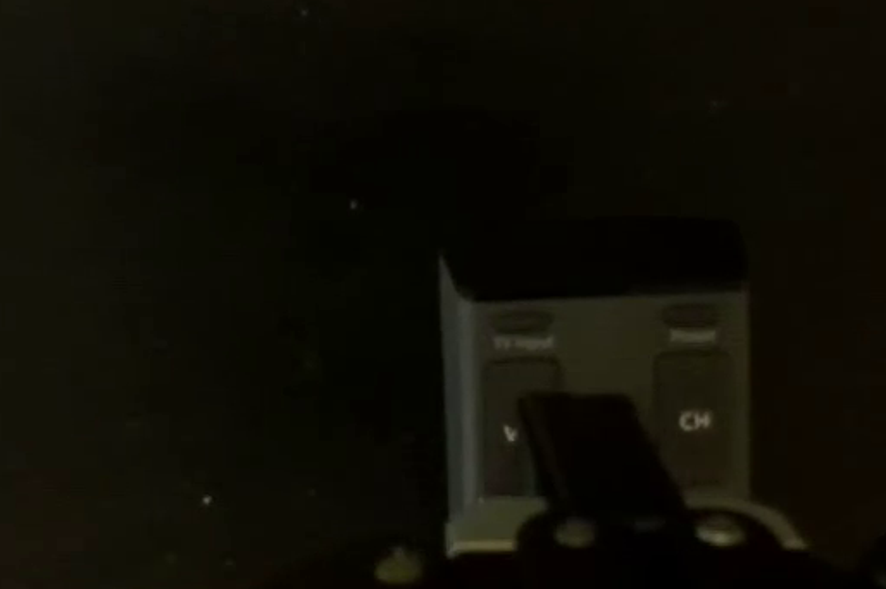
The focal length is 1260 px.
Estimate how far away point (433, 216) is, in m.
0.203
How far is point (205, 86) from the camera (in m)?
0.197
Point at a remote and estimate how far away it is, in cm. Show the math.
Pixel: (614, 340)
Edges: (443, 388), (748, 377)
Size in the image = sqrt((748 - 443)**2 + (388 - 377)**2) = 305 px
Physical size ~ 4.7 cm
Depth = focal length * physical size / size in the image = 1260 * 4.7 / 305 = 19.4 cm
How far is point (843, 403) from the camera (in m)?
0.213
